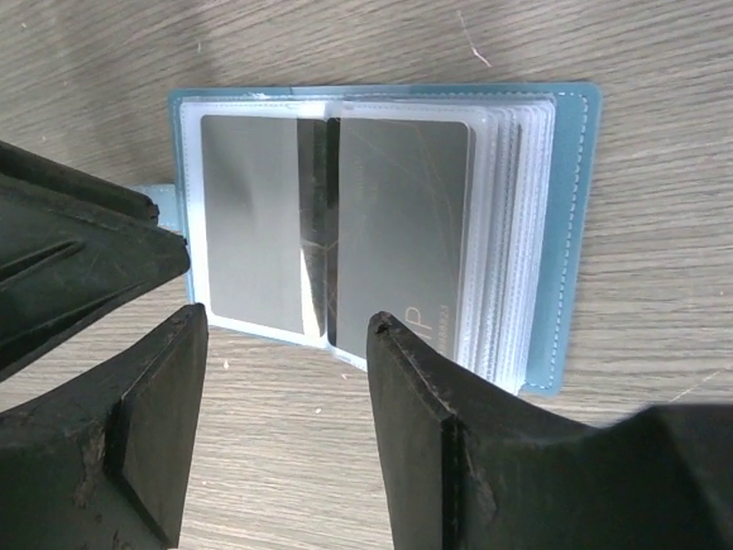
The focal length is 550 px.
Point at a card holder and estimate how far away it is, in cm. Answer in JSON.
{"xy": [378, 199], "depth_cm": 18.1}
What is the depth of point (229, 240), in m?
0.23
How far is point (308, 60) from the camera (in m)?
0.20
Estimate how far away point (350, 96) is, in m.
0.19
